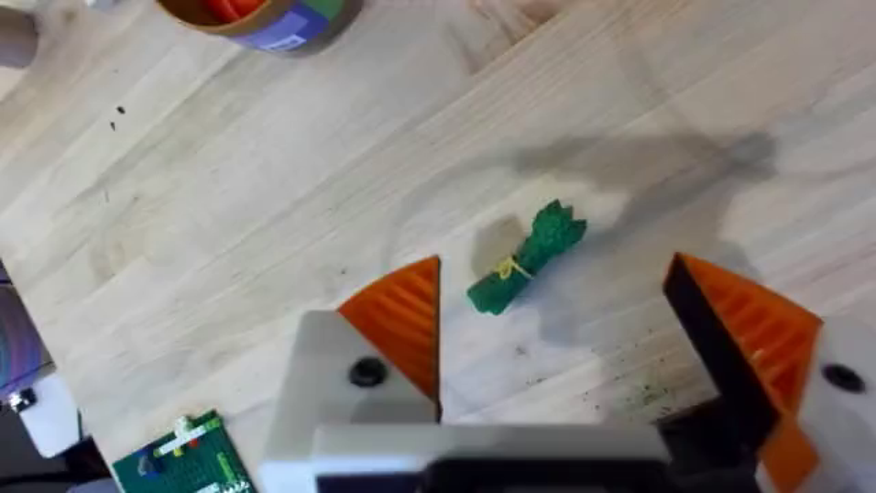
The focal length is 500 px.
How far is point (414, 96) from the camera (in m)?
0.390
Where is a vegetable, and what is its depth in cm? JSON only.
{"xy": [527, 258], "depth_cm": 35.5}
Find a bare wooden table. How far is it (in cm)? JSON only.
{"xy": [207, 206], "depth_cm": 46.4}
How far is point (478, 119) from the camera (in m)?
0.376
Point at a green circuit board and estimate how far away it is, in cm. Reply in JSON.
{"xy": [179, 456], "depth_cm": 50.3}
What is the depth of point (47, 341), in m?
0.557
